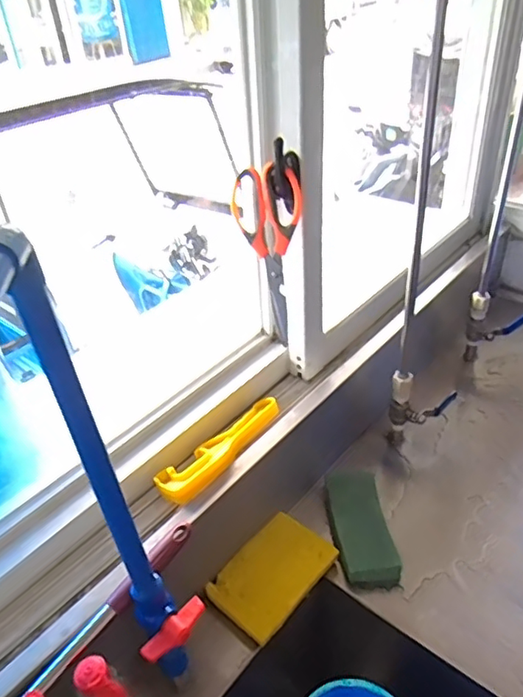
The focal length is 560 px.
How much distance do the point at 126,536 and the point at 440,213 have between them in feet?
3.432

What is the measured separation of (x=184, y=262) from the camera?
2.844 m

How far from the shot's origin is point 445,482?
2.616ft

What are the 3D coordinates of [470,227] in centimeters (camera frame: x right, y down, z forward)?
(42.4, -24.6, 112.6)

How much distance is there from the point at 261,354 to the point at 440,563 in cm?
36.0

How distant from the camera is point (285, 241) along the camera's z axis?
2.069ft

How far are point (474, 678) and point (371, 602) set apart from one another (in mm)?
129

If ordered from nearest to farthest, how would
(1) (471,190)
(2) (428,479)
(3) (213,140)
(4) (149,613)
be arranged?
(4) (149,613), (2) (428,479), (1) (471,190), (3) (213,140)

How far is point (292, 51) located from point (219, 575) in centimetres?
59.7

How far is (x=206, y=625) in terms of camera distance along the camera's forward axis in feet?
2.248

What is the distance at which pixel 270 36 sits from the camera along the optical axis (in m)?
0.581

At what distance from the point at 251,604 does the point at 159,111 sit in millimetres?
2579

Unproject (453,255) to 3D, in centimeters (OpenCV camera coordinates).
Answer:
(39.6, -19.2, 114.7)

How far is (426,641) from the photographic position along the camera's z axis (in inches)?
24.47

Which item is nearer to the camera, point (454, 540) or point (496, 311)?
point (454, 540)

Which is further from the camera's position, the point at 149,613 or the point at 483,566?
the point at 483,566

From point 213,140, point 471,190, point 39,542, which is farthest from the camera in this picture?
point 213,140

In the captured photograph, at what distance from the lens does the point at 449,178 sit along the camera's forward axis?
1189 millimetres

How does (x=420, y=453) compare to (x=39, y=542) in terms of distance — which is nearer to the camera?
(x=39, y=542)

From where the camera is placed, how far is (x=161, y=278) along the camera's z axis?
2.913m

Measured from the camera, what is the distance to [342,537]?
0.714 metres

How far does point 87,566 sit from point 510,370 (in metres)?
0.764

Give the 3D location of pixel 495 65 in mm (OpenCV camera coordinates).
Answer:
(420, -508, 996)
